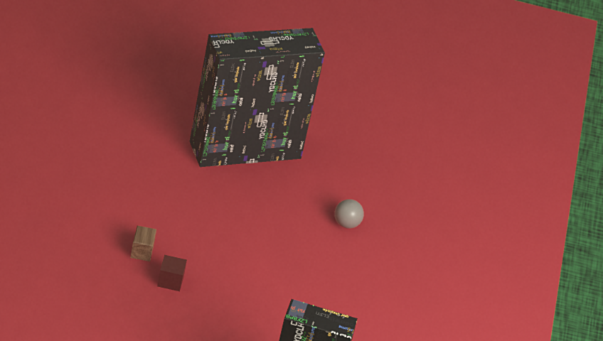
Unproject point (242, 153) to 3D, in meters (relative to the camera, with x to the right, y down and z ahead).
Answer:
(-0.088, -0.026, 3.268)

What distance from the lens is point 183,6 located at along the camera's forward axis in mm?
3550

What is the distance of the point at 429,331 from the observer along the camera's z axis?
3084 mm

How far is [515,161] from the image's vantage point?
11.141 ft

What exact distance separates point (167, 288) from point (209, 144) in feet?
0.897

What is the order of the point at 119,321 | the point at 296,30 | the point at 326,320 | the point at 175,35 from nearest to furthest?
the point at 326,320
the point at 119,321
the point at 296,30
the point at 175,35

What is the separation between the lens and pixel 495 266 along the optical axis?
10.528ft

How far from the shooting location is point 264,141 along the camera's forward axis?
326.5cm

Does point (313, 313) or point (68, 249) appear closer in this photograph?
point (313, 313)

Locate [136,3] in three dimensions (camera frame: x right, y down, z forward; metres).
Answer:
(-0.264, -0.268, 3.533)

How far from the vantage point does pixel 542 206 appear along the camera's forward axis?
3.327 metres

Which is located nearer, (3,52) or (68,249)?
(68,249)

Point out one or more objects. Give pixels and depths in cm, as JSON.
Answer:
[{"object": "box", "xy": [256, 96], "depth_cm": 319.8}, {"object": "ball", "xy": [348, 214], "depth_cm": 318.7}]

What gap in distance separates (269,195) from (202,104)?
0.543ft

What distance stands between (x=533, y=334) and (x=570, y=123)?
49.5 cm

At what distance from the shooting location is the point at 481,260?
321.3 cm

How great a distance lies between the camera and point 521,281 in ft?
10.476

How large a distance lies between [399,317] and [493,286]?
165mm
